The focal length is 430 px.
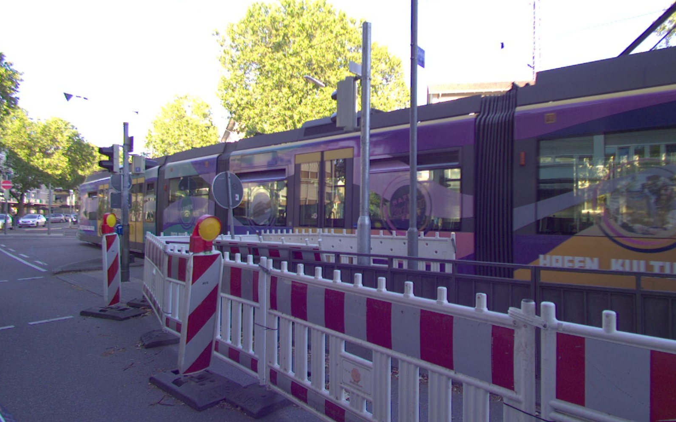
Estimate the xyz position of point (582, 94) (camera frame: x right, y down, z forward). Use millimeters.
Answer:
(3176, -1468, 5519)

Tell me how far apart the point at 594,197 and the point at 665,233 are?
2.62 ft

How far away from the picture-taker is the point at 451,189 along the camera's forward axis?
6419 millimetres

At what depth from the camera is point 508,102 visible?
607cm

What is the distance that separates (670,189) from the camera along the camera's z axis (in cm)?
488

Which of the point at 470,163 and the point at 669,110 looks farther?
the point at 470,163

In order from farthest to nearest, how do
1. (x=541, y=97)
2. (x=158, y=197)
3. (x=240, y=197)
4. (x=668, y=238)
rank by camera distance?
1. (x=158, y=197)
2. (x=240, y=197)
3. (x=541, y=97)
4. (x=668, y=238)

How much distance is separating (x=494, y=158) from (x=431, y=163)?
5.35 ft

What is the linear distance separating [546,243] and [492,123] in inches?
69.3

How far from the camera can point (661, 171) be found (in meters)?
4.88

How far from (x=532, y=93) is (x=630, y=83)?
1131 millimetres

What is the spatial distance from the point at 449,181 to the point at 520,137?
122 cm

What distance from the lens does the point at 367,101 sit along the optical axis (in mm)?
4746

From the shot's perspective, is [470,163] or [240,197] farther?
[240,197]

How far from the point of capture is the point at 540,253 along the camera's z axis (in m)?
5.59

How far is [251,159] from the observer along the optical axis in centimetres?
957

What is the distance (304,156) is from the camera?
332 inches

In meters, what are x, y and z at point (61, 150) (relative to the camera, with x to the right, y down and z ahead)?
(-43.07, -9.21, 66.15)

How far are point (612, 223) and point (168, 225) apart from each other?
1080 cm

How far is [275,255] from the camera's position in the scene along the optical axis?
5.53m

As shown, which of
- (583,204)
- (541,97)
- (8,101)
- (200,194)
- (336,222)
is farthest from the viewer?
(8,101)

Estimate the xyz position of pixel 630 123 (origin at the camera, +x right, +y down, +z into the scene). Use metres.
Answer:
(3.44, -1.00, 5.00)
